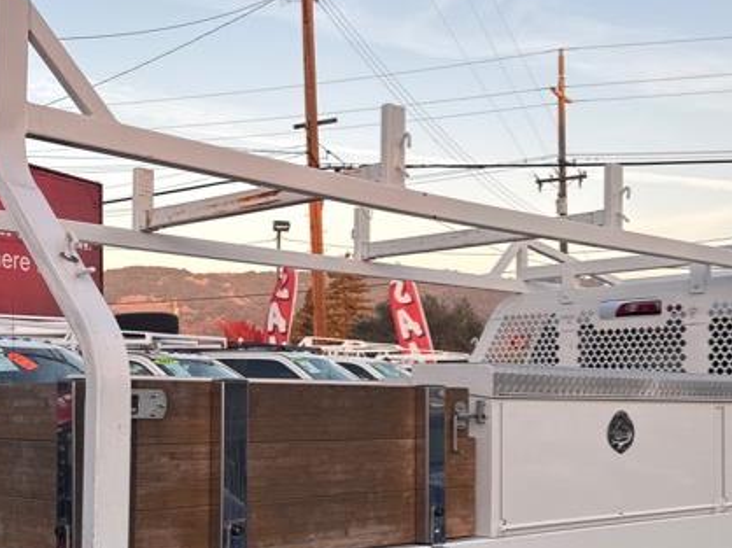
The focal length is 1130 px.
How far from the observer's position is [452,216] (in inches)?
137

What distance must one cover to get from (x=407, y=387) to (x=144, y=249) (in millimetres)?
1552

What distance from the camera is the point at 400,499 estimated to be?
2934 millimetres

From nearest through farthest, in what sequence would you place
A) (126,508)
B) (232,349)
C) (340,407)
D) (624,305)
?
(126,508)
(340,407)
(624,305)
(232,349)

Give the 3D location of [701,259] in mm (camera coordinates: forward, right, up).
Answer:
(4511, 1352, 55)

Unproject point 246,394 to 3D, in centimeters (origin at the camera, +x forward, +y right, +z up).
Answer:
(257, -27, -28)

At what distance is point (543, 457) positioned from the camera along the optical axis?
3287 millimetres

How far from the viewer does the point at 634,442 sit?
11.8 feet

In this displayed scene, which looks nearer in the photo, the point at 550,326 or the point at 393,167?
the point at 393,167

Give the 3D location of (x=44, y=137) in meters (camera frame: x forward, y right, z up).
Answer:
(2.68, -0.74, 0.31)

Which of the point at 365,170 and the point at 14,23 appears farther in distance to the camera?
the point at 365,170

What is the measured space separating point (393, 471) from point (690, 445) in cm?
140

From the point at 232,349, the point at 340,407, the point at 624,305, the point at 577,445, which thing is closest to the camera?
the point at 340,407

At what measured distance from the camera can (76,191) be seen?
23.9 m

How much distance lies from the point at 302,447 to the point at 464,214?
3.68ft

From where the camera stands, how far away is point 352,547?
280 cm

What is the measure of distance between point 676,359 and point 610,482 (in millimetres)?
2151

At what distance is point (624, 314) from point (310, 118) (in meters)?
16.7

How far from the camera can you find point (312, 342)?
19.1 m

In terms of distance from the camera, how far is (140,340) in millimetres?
12068

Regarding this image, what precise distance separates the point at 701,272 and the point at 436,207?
246cm

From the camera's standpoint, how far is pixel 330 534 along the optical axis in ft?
9.02
